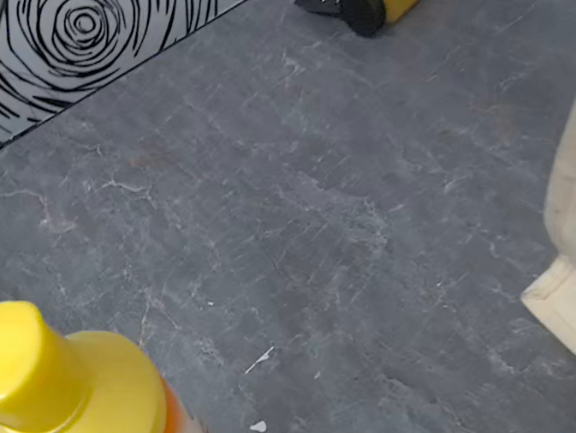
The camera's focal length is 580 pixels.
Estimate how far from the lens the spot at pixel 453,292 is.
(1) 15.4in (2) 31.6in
1
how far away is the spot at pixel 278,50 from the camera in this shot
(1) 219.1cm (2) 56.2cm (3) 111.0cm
2
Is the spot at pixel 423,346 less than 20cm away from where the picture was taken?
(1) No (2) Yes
1
